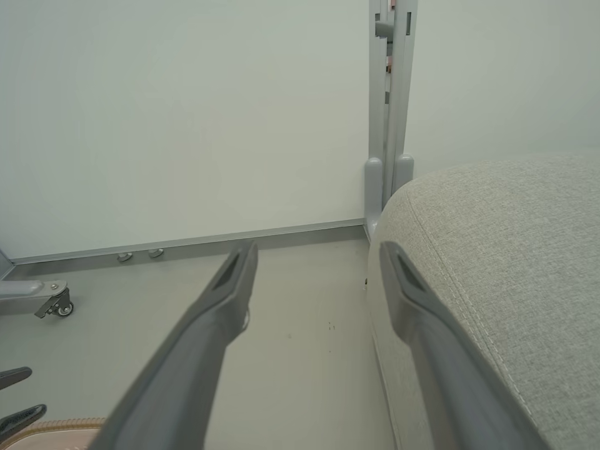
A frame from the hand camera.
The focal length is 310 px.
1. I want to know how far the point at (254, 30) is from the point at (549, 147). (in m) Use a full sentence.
The distance of the point at (254, 30) from the point at (549, 147) is about 0.621 m.
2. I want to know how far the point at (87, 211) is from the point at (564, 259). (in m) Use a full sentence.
The distance of the point at (87, 211) from the point at (564, 259) is about 0.799 m.
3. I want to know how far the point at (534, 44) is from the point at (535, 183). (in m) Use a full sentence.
The distance of the point at (534, 44) from the point at (535, 183) is about 0.392 m.
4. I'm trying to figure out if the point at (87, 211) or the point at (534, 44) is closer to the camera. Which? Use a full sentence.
The nearer to the camera, of the point at (87, 211) and the point at (534, 44), is the point at (534, 44).
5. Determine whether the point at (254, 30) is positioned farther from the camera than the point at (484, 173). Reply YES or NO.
YES
